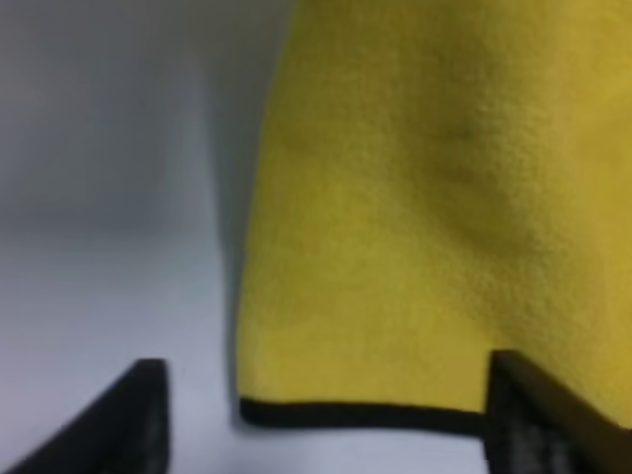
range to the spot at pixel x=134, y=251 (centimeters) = 21.8
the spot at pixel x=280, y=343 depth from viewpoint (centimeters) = 22.0
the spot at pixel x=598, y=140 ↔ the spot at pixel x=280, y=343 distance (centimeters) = 12.1
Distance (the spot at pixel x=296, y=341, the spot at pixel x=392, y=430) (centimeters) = 5.5
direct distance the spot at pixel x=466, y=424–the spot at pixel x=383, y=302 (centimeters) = 6.4
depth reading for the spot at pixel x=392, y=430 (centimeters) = 24.3
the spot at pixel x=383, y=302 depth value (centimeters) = 22.1
